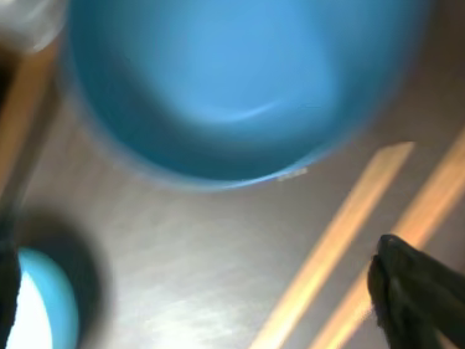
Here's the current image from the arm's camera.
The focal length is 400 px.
* **tool-frame move to the light blue bowl at (248, 6) (inches; positive means right and up and forward):** 1.5, 1.2, 8.1
